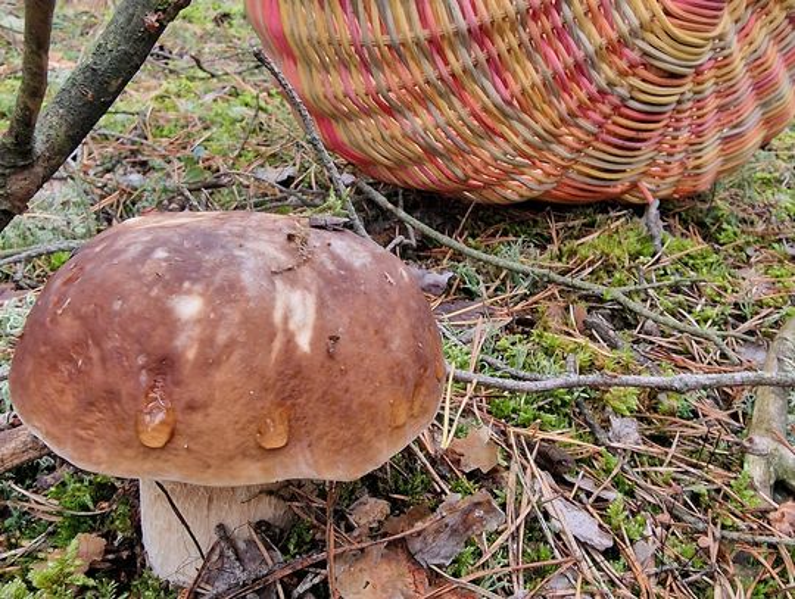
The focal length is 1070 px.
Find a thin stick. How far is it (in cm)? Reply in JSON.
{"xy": [549, 275], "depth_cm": 50.0}
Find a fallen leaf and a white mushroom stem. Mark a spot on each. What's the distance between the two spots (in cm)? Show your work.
Fallen leaf: pixel (455, 527), depth ≈ 37.3 cm
White mushroom stem: pixel (199, 521), depth ≈ 35.0 cm
Difference across the image ≈ 8.5 cm
Depth difference = 37.3 - 35.0 = 2.3 cm
Distance = sqrt(difference across the image^2 + depth difference^2) = sqrt(8.5^2 + 2.3^2) = 8.8 cm
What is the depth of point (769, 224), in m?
0.604
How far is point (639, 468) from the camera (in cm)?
40.8
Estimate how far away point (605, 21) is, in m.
0.462
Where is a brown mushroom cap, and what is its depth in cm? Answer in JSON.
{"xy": [228, 353], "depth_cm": 30.7}
